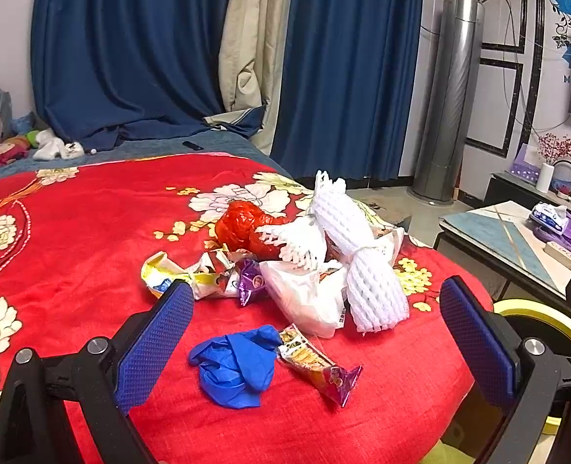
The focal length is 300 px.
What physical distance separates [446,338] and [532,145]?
2.336m

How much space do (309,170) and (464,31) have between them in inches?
67.50

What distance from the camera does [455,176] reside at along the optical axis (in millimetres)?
2259

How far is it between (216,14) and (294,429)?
71.31 inches

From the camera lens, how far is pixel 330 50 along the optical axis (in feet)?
5.670

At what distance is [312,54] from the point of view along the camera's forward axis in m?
1.691

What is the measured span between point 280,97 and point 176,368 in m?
1.907

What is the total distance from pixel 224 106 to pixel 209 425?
170.6 cm

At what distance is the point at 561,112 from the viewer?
4.480 ft

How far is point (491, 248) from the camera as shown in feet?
2.521

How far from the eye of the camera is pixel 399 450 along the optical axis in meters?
0.162

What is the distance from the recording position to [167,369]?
20.9 cm

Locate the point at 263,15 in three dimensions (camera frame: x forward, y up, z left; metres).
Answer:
(1.433, 1.248, 0.159)

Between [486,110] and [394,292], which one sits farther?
[486,110]

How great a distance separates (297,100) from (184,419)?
1.905 meters

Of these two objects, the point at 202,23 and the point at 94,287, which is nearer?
the point at 94,287

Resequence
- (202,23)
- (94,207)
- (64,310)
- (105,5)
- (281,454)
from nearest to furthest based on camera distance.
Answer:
1. (281,454)
2. (64,310)
3. (94,207)
4. (105,5)
5. (202,23)

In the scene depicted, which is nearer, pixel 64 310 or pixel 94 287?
pixel 64 310

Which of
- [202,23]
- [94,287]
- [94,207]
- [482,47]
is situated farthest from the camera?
[482,47]

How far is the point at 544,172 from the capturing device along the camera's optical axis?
1.442 m

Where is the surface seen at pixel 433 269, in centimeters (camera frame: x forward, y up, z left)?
(37.2, -5.5, -19.8)

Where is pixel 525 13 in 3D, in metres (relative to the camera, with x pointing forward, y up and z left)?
(1.335, 1.711, -1.894)

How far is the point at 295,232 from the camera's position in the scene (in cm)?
28.2
